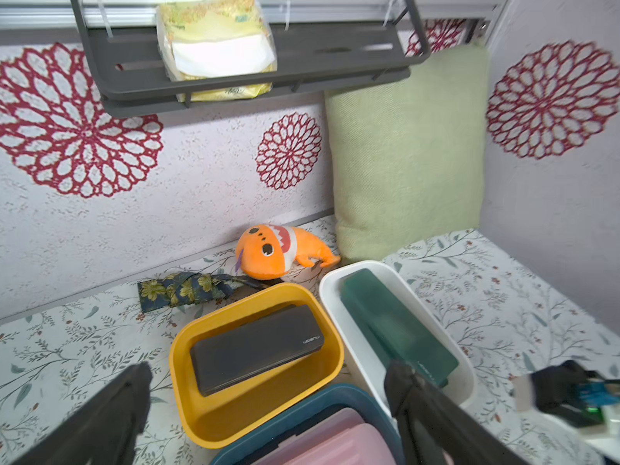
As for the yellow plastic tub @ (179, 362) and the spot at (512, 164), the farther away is the spot at (512, 164).
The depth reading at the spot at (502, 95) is 66.1 cm.
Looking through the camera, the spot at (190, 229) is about 52.7 cm away.
